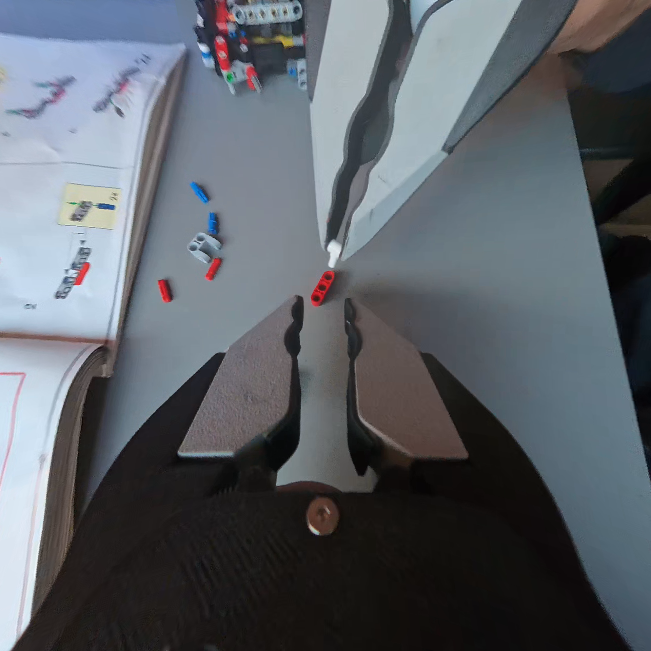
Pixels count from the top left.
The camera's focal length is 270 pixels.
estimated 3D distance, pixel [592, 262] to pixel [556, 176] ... 7 cm.
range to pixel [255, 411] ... 7 cm.
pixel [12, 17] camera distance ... 24 cm.
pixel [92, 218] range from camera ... 18 cm.
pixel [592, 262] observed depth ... 18 cm.
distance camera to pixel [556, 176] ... 20 cm.
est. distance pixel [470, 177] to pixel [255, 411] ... 22 cm.
